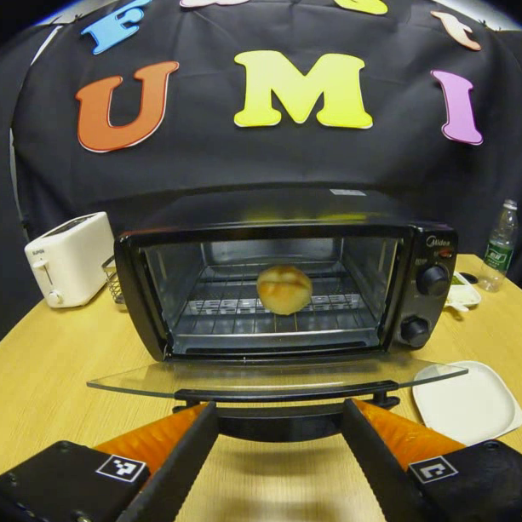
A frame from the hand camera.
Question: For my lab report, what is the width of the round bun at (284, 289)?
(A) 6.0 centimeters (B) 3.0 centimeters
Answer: A

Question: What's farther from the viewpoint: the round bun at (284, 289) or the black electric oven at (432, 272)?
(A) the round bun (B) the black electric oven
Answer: A

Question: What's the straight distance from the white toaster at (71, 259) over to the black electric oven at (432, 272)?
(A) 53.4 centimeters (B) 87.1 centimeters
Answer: A

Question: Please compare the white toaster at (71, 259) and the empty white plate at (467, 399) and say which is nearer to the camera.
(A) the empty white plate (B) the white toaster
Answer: A

